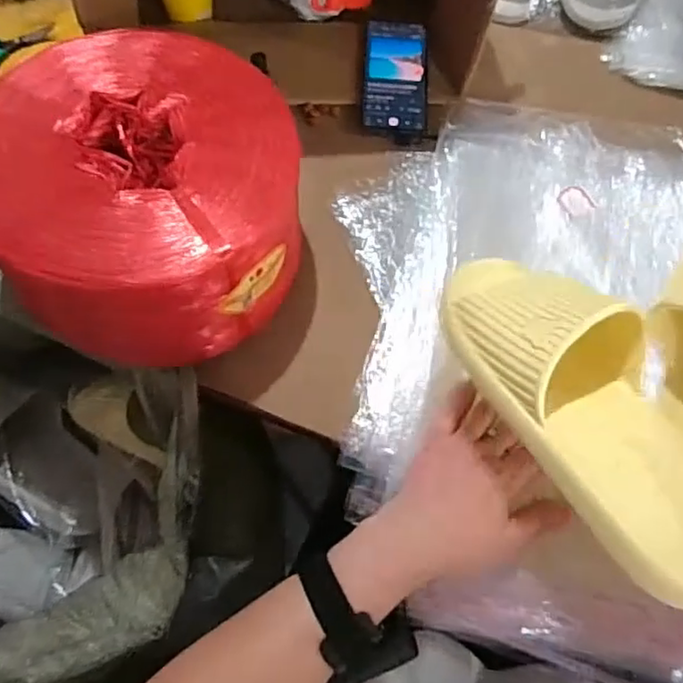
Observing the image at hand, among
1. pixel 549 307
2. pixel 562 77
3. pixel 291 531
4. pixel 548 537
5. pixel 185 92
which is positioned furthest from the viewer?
pixel 562 77

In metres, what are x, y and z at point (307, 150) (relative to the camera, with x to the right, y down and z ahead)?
(-0.036, -0.204, 0.646)

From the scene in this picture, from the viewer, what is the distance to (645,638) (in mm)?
436

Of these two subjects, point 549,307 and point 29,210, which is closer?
point 549,307

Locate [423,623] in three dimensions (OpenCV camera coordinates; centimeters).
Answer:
(5.8, 19.6, 45.2)

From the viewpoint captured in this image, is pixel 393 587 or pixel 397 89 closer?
pixel 393 587

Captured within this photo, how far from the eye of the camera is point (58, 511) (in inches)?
27.78

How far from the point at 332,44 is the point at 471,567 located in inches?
26.41

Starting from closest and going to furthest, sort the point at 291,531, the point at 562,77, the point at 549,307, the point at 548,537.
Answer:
the point at 549,307 → the point at 548,537 → the point at 291,531 → the point at 562,77

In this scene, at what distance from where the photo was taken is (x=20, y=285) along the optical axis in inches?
20.13

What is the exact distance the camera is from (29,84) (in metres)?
0.519

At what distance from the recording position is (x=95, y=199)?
0.502 meters

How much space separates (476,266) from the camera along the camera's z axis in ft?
1.601

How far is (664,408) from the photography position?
41.0 cm

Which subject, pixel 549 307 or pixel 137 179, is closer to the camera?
pixel 549 307

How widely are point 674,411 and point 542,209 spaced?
0.242m

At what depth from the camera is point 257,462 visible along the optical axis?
2.073ft

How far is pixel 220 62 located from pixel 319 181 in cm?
14.5

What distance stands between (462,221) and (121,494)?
48.8 cm

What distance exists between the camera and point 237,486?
620mm

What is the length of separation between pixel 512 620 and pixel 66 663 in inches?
13.81

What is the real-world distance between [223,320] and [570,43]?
61.3 centimetres

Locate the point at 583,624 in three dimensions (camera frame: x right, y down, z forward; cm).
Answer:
(17.0, 19.7, 44.7)
